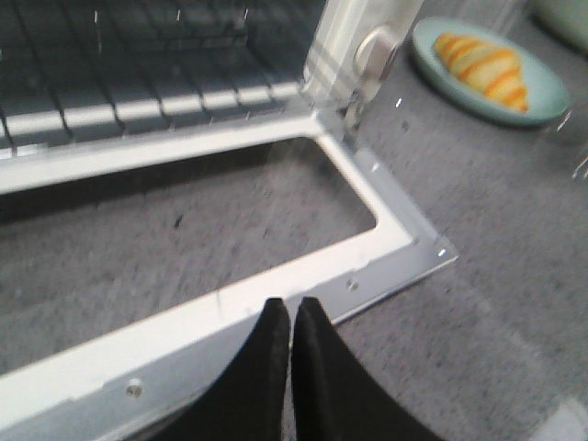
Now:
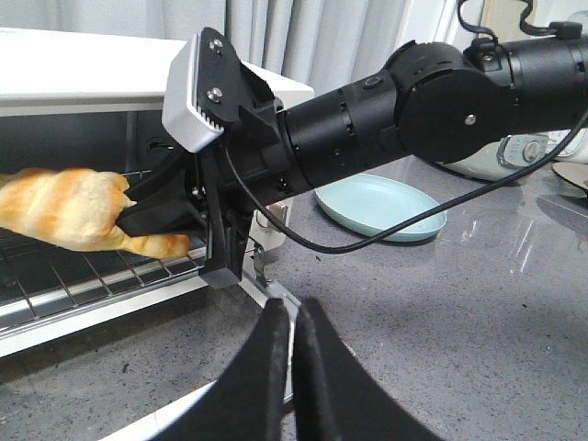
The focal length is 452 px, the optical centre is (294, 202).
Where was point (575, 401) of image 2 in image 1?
out of view
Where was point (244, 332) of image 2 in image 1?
[318, 203]
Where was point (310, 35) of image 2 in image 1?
out of view
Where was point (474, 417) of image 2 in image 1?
[575, 349]
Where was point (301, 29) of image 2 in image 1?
out of view
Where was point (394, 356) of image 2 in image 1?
[488, 262]
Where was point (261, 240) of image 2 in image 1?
[348, 92]
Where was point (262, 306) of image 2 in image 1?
[345, 177]
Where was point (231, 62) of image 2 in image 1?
out of view
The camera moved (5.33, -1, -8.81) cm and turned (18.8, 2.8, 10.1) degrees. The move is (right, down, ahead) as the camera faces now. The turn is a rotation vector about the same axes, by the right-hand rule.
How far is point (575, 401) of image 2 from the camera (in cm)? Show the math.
Match in image 1: out of view, so can't triangulate
Depth by eye ≈ 38.4 cm
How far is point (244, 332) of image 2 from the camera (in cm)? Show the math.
Match in image 1: (318, 203)
Lens distortion: small
Corrected for the turn = (318, 203) rotated by (-18.8, -2.8, -10.1) degrees = (310, 353)
Shift in x = 310 − 244 = 66 px
Pixels from centre = 310 − 294 = 16 px
Depth = (focal length × move right − pixels from centre × move ahead) / shift = (452 × 5.33 − 16 × (-8.81)) / 66 = (2409.16 − (-140.96)) / 66 = 2550.12 / 66 = 38.6 cm
